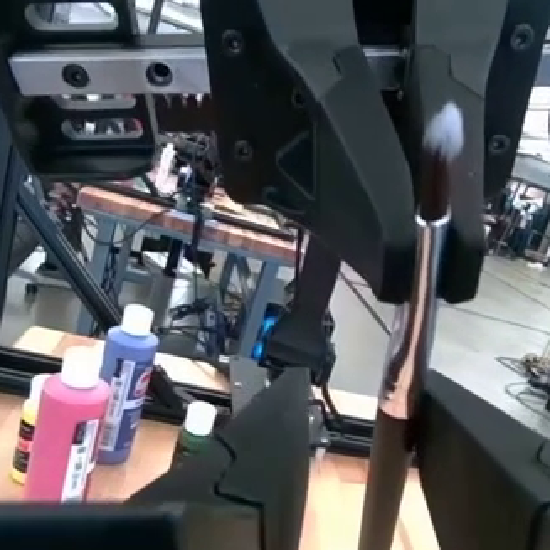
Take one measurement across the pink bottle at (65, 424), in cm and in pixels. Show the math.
True size: about 4.5 cm
Endpoints: (37, 419), (98, 431)
Size in pixels = sqrt((98 - 37)^2 + (431 - 419)^2) = 62 px
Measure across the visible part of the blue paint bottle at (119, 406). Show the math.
True size: about 16.5 cm
Endpoints: (109, 463), (138, 305)
Size in pixels = sqrt((138 - 109)^2 + (463 - 305)^2) = 161 px
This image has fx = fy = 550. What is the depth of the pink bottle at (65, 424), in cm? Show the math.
Distance from the camera = focal length * true size / size in pixels = 550 * 4.5 / 62 = 39.9 cm
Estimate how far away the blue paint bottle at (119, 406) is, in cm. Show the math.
Distance from the camera = focal length * true size / size in pixels = 550 * 16.5 / 161 = 56.4 cm
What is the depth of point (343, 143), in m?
0.088
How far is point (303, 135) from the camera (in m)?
0.129
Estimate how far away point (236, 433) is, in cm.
7.5
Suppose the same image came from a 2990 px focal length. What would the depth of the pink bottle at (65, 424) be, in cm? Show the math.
Distance from the camera = focal length * true size / size in pixels = 2990 * 4.5 / 62 = 217.0 cm
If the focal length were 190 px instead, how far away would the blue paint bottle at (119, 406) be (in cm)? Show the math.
Distance from the camera = focal length * true size / size in pixels = 190 * 16.5 / 161 = 19.5 cm
